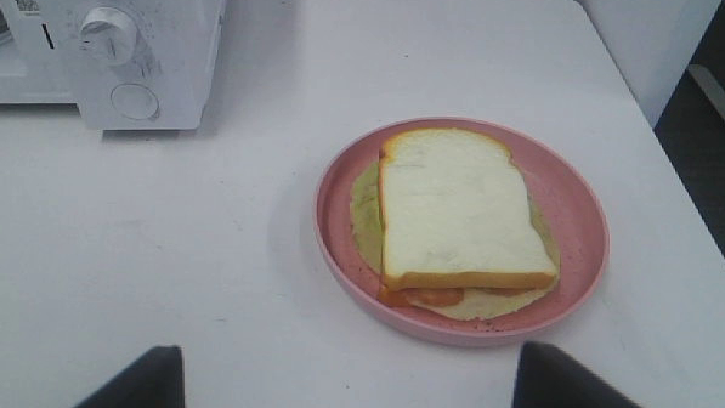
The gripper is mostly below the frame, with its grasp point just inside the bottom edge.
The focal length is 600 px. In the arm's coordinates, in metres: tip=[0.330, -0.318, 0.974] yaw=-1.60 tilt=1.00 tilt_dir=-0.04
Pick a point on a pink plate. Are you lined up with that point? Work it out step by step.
Pink plate: pixel (575, 210)
Where the gripper would land, going straight down: below the image
Gap right in the image ≈ 0.181 m
Gap up in the image ≈ 0.237 m
Image right, in the arm's axes = (cos(yaw), sin(yaw)) = (cos(-1.60), sin(-1.60)) = (-0.029, -1.000)
Image up, in the arm's axes = (-sin(yaw), cos(yaw)) = (1.000, -0.029)
Move = gap right × image right + gap up × image up = 0.181 × (-0.029, -1.000) + 0.237 × (1.000, -0.029) = (0.232, -0.188) m
New position = tip + move = (0.330, -0.318) + (0.232, -0.188) = (0.562, -0.506) m
Distance to move = √(0.232² + (-0.188)²) = 0.299 m
Lined up (within 0.02 m)? 0.299 ≥ 0.02, so no
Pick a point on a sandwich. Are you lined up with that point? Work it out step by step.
Sandwich: pixel (454, 210)
Where the gripper would land, going straight down: below the image
Gap right in the image ≈ 0.081 m
Gap up in the image ≈ 0.208 m
Image right, in the arm's axes = (cos(yaw), sin(yaw)) = (cos(-1.60), sin(-1.60)) = (-0.029, -1.000)
Image up, in the arm's axes = (-sin(yaw), cos(yaw)) = (1.000, -0.029)
Move = gap right × image right + gap up × image up = 0.081 × (-0.029, -1.000) + 0.208 × (1.000, -0.029) = (0.206, -0.087) m
New position = tip + move = (0.330, -0.318) + (0.206, -0.087) = (0.536, -0.405) m
Distance to move = √(0.206² + (-0.087)²) = 0.224 m
Lined up (within 0.02 m)? 0.224 ≥ 0.02, so no
